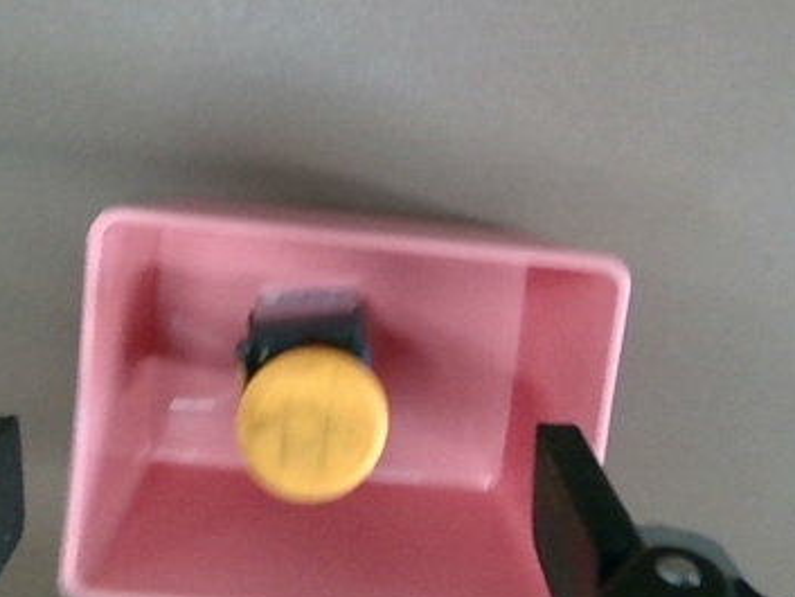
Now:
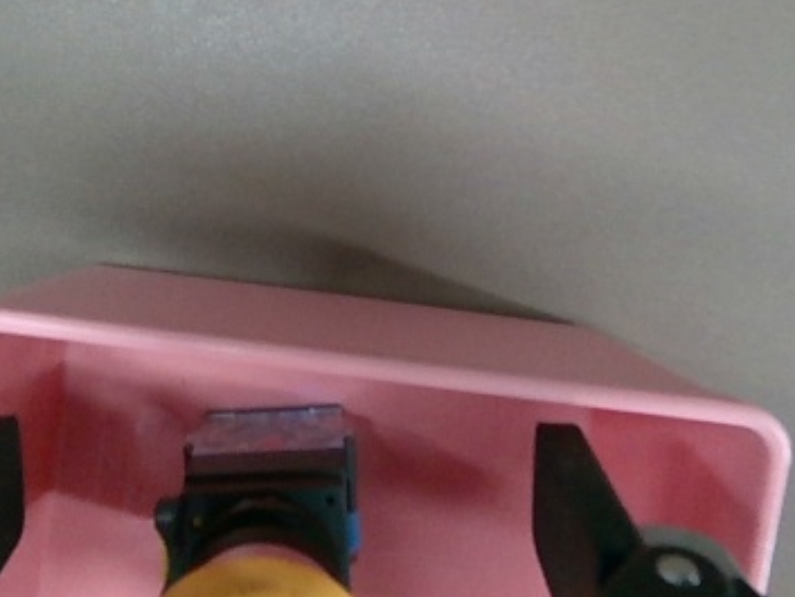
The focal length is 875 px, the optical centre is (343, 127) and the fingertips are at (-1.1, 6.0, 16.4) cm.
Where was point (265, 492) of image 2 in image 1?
[308, 331]
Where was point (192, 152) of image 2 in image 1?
[245, 117]
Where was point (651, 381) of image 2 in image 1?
[549, 249]
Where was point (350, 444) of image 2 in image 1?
[360, 311]
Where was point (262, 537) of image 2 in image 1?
[310, 348]
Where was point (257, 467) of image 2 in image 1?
[301, 319]
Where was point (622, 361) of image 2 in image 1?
[535, 240]
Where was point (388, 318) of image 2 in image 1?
[384, 219]
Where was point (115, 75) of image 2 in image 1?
[188, 64]
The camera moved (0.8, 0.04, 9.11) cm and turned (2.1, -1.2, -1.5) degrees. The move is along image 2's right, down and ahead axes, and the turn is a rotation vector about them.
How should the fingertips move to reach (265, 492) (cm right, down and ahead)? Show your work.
Same point in image 1: (308, 331)
Lens distortion: small
With the camera's turn undone = (308, 331) rotated by (-2.1, 1.2, 1.5) degrees = (320, 364)
Shift in y = 364 − 492 = -128 px
Pixels from centre = 364 − 127 = 237 px
Depth = (focal length × move down − pixels from centre × move ahead) ÷ shift = (875 × 0.04 − 237 × 9.11) ÷ (-128) = (35 − 2159.07) ÷ (-128) = -2124.07 ÷ (-128) = 16.6 cm
Right of the camera = (x − centre x) × depth ÷ focal length = (265 − 343) × 16.6 ÷ 875 = -1.5 cm
Down from the camera = (y − centre y) × depth ÷ focal length = (492 − 127) × 16.6 ÷ 875 = 6.9 cm
Offset = (right, down, depth) − fingertips = (-1.5, 6.9, 16.6) − (-1.1, 6.0, 16.4) = (-0.4, 0.9, 0.2) cm
Between the fingers? maybe
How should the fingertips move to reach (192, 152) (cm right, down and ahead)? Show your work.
Same point in image 1: (245, 117)
Lens distortion: small
With the camera's turn undone = (245, 117) rotated by (-2.1, 1.2, 1.5) degrees = (263, 147)
Shift in x = 263 − 192 = 71 px
Pixels from centre = 263 − 343 = -80 px
Depth = (focal length × move right − pixels from centre × move ahead) ÷ shift = (875 × 0.8 − (-80) × 9.11) ÷ 71 = (700 − (-728.8)) ÷ 71 = 1428.8 ÷ 71 = 20.1 cm
Right of the camera = (x − centre x) × depth ÷ focal length = (192 − 343) × 20.1 ÷ 875 = -3.5 cm
Down from the camera = (y − centre y) × depth ÷ focal length = (152 − 127) × 20.1 ÷ 875 = 0.6 cm
Offset = (right, down, depth) − fingertips = (-3.5, 0.6, 20.1) − (-1.1, 6.0, 16.4) = (-2.4, -5.4, 3.7) cm
Between the fingers? no
